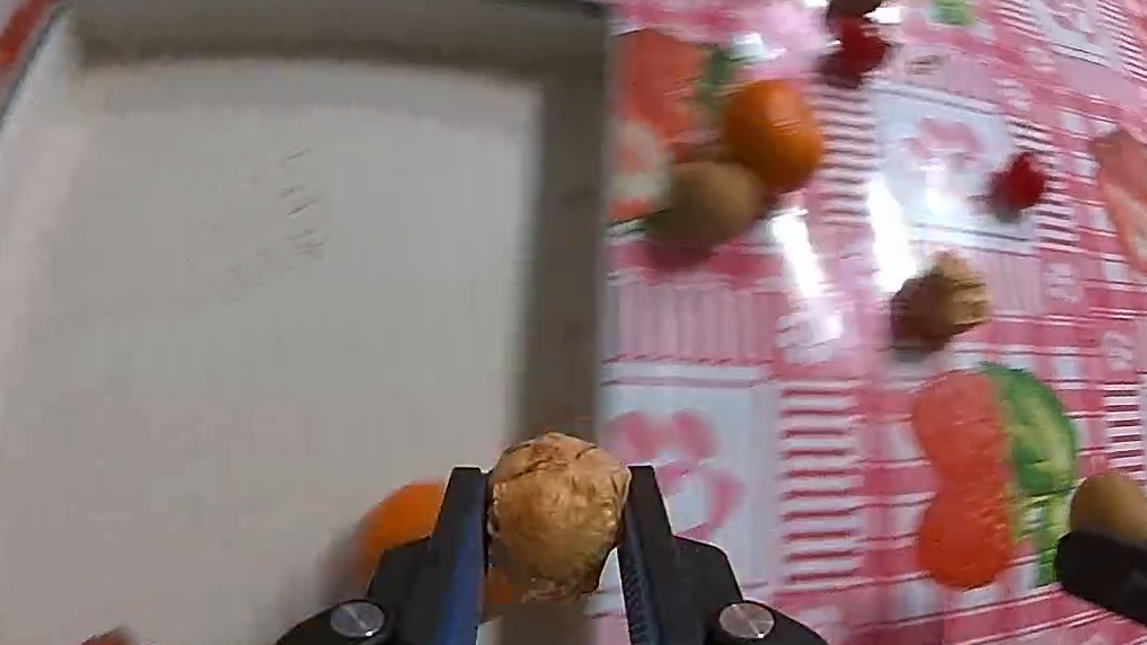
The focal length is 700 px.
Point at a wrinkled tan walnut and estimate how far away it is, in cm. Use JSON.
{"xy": [556, 487], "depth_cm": 11.3}
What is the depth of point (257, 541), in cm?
17.9
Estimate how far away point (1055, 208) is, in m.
0.25
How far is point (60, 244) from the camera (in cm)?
20.1
